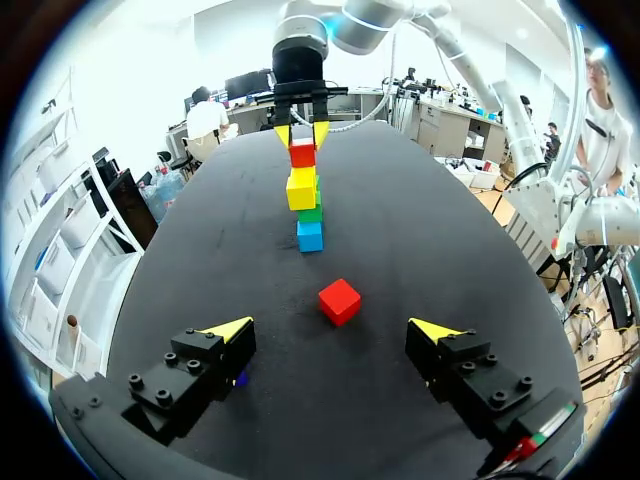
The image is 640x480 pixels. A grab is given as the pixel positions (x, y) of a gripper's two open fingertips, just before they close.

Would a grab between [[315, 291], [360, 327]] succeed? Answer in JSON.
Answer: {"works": true}

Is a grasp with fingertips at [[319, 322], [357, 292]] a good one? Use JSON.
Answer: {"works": true}

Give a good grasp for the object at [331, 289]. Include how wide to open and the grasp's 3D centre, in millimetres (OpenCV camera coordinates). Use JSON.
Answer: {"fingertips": [[317, 296], [364, 316]], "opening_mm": 55, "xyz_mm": [11, 64, 212]}

